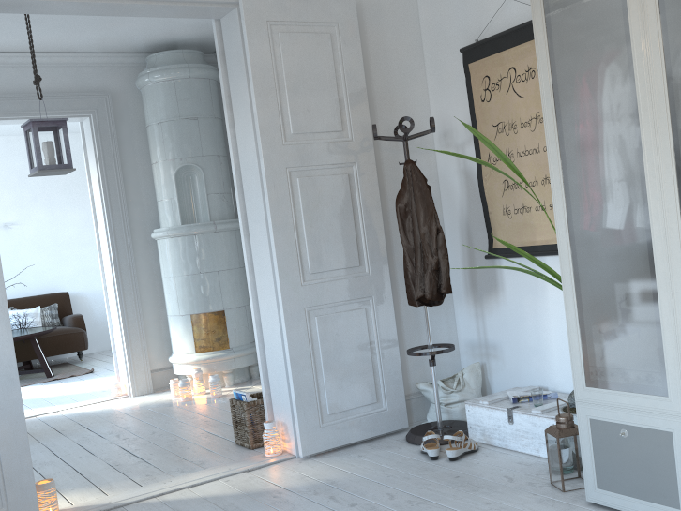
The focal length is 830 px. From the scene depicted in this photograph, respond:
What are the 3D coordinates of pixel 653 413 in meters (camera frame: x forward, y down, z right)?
(2.76, 0.53, 1.05)

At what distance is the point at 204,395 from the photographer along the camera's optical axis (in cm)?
650

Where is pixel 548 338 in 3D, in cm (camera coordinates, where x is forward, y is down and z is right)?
(420, 42, 106)

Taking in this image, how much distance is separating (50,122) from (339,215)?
6.42 ft

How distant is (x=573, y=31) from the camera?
5.69 metres

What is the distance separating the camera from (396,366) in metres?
4.52

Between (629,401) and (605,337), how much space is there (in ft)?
8.99

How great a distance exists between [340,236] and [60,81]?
350 cm

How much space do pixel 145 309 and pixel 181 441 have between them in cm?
220

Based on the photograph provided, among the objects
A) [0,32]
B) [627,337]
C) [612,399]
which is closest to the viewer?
[612,399]

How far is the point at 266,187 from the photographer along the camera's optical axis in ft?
13.7

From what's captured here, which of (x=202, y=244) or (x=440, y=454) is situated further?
(x=202, y=244)

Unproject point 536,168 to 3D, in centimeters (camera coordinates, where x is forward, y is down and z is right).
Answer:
(409, -43, 96)

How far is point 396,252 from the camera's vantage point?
15.2ft

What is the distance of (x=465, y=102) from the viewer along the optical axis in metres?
4.53

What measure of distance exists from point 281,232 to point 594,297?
2324mm

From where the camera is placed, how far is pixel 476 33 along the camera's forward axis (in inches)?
173

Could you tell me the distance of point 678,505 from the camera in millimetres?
2720

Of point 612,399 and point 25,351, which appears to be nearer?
point 612,399

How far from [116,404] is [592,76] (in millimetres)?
4311

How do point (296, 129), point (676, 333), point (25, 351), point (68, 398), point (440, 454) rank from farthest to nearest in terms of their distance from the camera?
point (25, 351) > point (68, 398) > point (296, 129) > point (440, 454) > point (676, 333)

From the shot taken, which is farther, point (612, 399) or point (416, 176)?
point (416, 176)

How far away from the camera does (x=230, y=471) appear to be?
416 centimetres
